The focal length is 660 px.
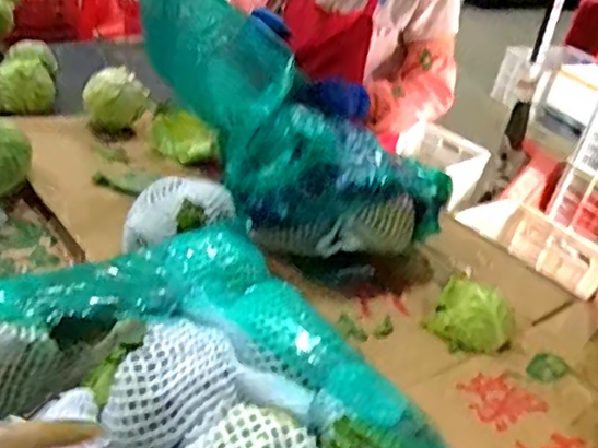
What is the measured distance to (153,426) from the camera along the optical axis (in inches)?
22.56

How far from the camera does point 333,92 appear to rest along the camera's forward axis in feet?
4.313

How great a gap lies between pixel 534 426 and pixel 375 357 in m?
0.198

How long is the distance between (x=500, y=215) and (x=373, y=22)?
75.0 centimetres

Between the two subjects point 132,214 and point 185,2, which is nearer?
point 132,214

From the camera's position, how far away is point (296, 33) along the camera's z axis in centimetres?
141.4

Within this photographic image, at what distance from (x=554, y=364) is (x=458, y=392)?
0.186 metres

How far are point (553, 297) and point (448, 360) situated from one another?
0.872ft

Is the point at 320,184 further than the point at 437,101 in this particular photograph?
No

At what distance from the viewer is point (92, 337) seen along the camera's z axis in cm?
66.8

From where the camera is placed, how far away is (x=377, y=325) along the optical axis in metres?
0.931

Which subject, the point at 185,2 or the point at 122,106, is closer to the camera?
the point at 185,2

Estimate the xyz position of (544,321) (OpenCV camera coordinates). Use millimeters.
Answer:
(360, 146, 1027)

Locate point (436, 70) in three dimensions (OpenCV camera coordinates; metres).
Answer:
(0.271, -0.307, 1.385)

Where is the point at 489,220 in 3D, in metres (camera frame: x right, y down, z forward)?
(0.513, -0.009, 1.890)

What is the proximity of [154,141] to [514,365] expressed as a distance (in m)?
0.747

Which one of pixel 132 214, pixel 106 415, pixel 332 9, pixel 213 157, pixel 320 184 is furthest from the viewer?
pixel 332 9

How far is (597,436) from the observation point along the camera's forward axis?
2.738 feet

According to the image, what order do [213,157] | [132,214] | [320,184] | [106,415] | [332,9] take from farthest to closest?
[332,9], [213,157], [320,184], [132,214], [106,415]

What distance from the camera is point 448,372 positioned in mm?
877

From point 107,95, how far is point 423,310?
0.703 metres

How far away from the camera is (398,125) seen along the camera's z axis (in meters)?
1.396

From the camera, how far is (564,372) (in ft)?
3.091
